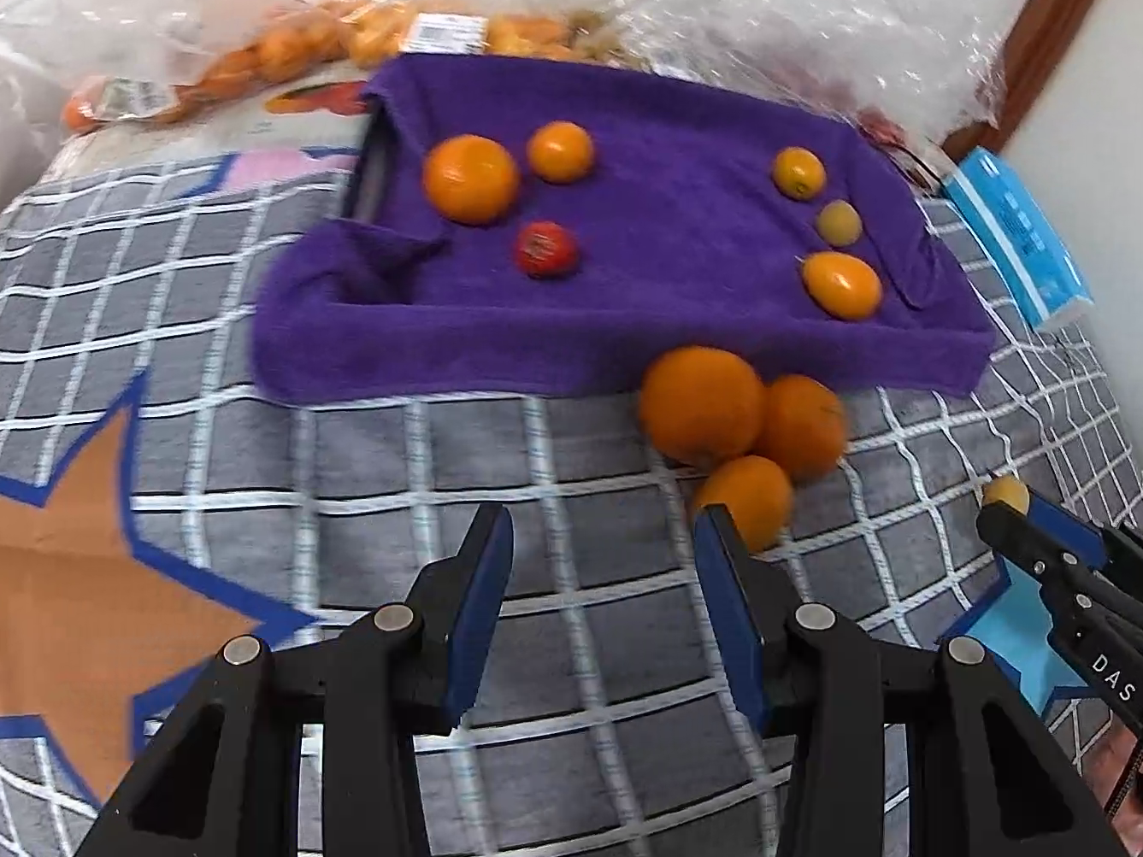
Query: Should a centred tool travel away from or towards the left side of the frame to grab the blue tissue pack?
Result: Away from
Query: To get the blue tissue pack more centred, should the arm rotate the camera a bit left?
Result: No
